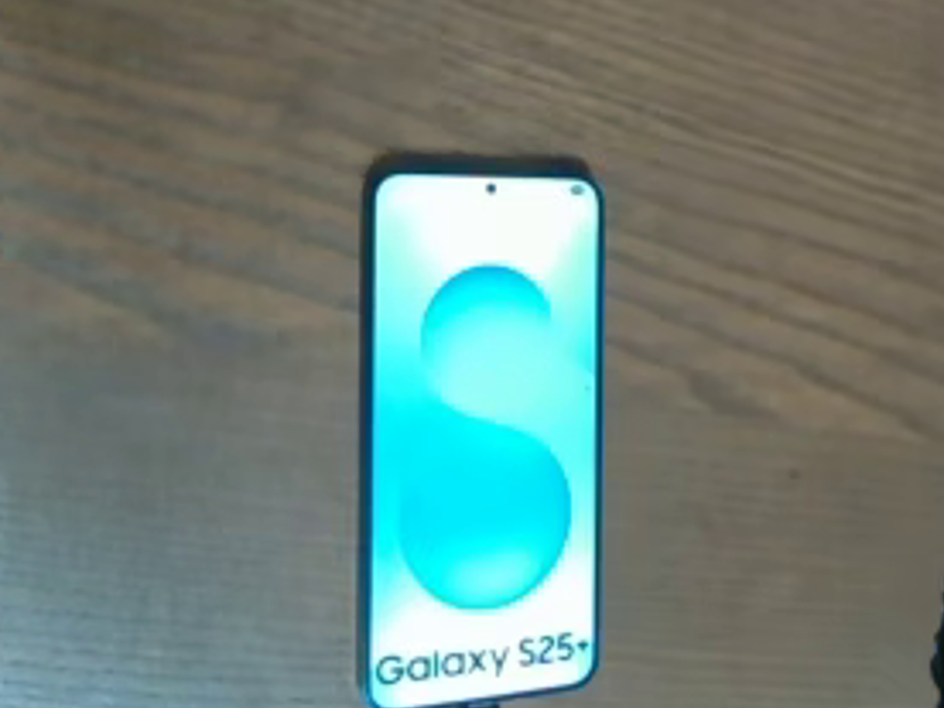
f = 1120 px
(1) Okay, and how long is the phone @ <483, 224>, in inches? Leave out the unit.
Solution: 6.3
